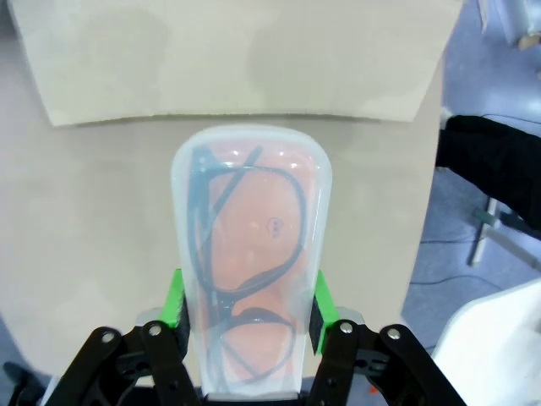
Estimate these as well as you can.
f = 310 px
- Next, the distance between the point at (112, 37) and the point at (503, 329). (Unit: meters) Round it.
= 0.85
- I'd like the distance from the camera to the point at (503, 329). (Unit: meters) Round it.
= 0.53
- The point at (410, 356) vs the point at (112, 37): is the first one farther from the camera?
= Nope.
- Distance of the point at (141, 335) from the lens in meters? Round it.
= 0.09
